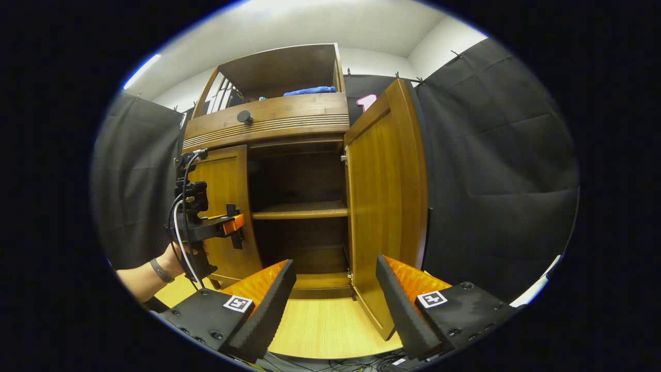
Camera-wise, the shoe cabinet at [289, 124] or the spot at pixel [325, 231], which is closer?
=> the shoe cabinet at [289, 124]
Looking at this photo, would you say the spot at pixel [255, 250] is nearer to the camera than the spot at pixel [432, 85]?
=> yes
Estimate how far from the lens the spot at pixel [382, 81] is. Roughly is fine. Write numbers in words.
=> four hundred seventy-one millimetres
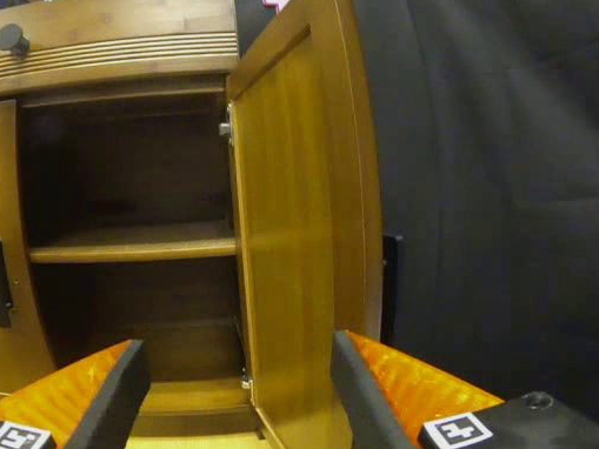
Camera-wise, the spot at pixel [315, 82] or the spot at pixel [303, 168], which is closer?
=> the spot at pixel [315, 82]
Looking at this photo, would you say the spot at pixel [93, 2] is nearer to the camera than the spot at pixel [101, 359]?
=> no
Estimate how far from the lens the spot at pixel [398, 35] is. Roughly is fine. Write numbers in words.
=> five hundred twenty-nine millimetres
